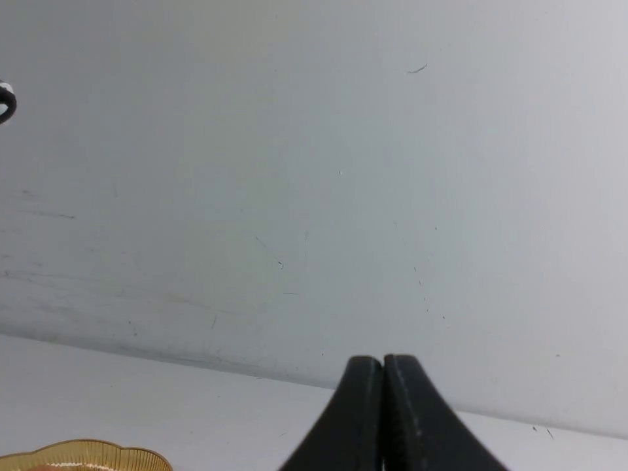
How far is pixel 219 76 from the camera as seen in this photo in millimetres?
781

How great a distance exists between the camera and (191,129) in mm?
820

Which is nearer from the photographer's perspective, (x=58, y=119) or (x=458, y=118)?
(x=458, y=118)

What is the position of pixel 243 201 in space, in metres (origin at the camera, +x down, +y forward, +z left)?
(-0.046, 0.829, 0.096)

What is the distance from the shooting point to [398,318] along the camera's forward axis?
80.2 cm

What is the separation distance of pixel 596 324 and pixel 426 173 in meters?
0.28

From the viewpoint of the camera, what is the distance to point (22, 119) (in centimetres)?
90.6

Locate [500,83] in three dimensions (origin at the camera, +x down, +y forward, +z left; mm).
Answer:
(-173, 664, -212)

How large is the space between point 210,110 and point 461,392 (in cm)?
50.9

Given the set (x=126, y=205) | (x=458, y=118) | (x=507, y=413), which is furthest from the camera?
(x=126, y=205)

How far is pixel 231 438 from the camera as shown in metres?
0.75

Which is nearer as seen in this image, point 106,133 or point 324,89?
point 324,89

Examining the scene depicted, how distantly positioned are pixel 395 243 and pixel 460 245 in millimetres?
85

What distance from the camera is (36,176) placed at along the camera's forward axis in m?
0.94

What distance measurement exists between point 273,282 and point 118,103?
325mm

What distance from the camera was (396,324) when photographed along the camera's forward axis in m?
0.81

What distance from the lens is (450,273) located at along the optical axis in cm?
75.4

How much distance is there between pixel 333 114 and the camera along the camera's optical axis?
74.5 centimetres

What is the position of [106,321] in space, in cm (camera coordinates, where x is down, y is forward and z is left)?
(13.9, 98.8, 33.1)

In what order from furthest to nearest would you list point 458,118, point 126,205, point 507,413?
point 126,205
point 507,413
point 458,118

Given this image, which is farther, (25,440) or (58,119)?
(58,119)

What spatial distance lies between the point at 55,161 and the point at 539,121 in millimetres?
682

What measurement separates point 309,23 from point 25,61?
42.2 cm
